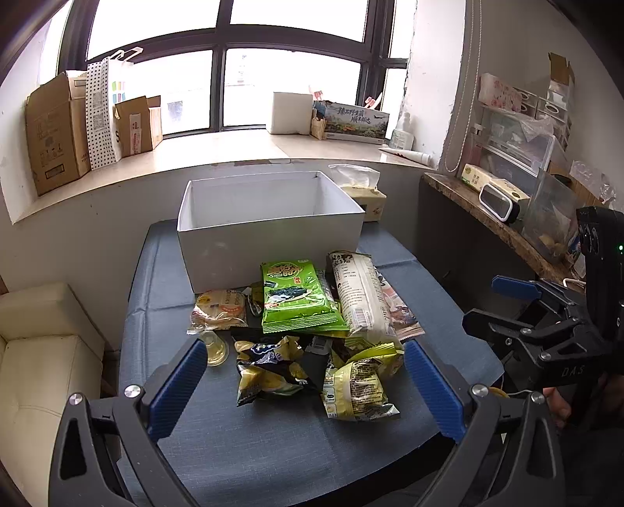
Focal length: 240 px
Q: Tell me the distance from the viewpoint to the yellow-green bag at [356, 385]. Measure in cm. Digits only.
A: 22.2
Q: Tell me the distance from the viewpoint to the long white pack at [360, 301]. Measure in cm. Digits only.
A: 29.3
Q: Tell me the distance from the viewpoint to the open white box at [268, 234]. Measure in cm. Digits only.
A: 33.6
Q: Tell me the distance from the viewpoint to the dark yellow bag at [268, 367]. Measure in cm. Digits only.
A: 24.1
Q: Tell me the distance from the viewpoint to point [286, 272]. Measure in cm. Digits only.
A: 32.9
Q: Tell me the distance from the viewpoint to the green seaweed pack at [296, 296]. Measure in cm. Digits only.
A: 28.1
